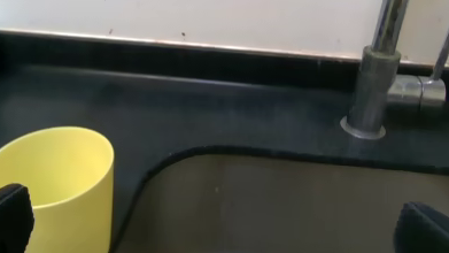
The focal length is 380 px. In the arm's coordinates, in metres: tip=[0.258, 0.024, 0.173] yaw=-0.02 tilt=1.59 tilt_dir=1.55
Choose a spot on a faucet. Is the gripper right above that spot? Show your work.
Faucet: at (384, 87)
Where the gripper would land: below the image
Offset right in the image: about 0.171 m
Offset up in the image: about 0.269 m
Image right, in the arm's axes = (cos(yaw), sin(yaw)) = (cos(-0.02), sin(-0.02)) = (1.000, -0.020)
Image up, in the arm's axes = (-sin(yaw), cos(yaw)) = (0.020, 1.000)
Move = offset right * image right + offset up * image up = 0.171 * (1.000, -0.020) + 0.269 * (0.020, 1.000) = (0.176, 0.266) m
Goal = tip + move = (0.258, 0.024) + (0.176, 0.266) = (0.434, 0.290) m
Distance to move = sqrt(0.176^2 + 0.266^2) = 0.319 m
Lined up (within 0.02 m)? 0.319 >= 0.02, so no
